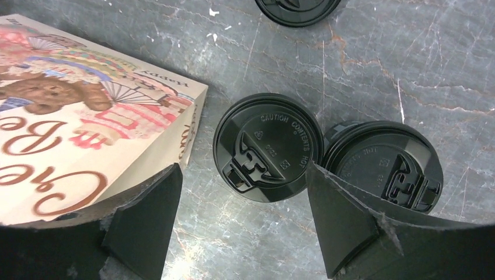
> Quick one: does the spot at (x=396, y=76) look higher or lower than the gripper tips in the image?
Higher.
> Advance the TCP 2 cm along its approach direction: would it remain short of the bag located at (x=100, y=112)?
Yep.
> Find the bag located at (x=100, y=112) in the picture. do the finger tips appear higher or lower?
Lower.
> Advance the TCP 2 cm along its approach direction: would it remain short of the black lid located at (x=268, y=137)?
Yep.
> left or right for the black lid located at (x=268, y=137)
Right.
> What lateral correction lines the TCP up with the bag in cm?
9.7 cm left.
